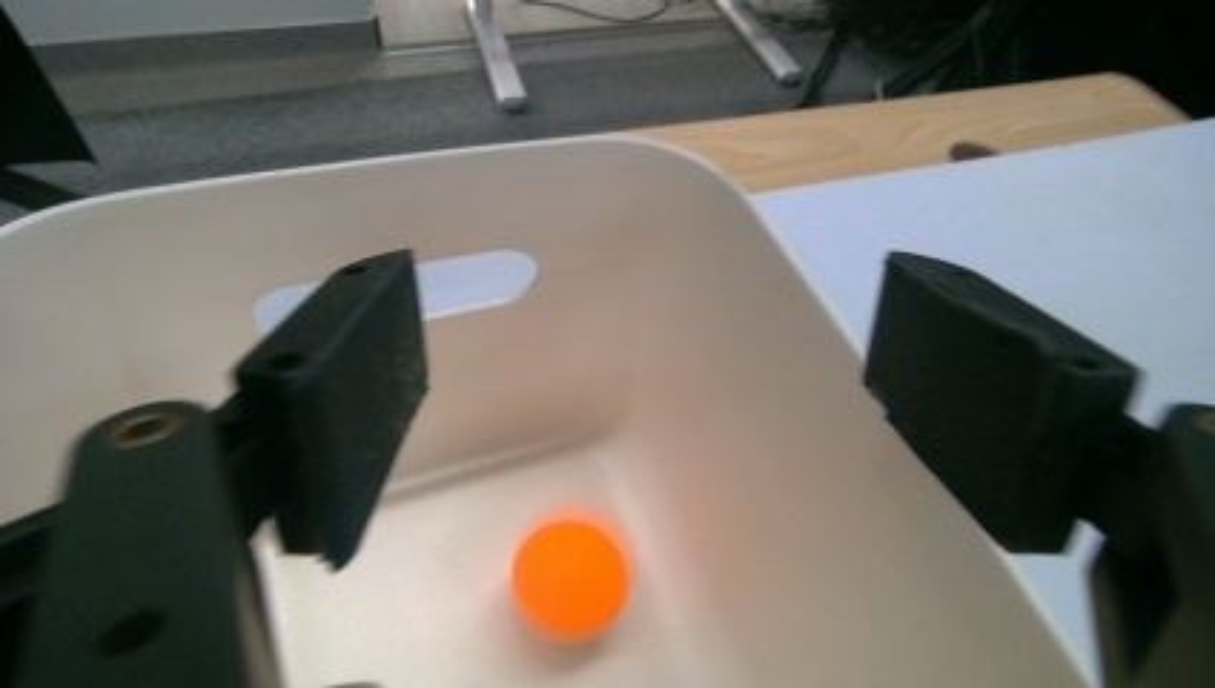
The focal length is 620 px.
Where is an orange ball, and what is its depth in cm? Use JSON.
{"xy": [571, 569], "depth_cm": 22.3}
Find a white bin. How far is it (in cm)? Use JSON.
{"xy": [646, 397], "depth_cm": 24.3}
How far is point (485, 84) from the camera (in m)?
1.591
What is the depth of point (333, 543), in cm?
7.9
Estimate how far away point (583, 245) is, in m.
0.195
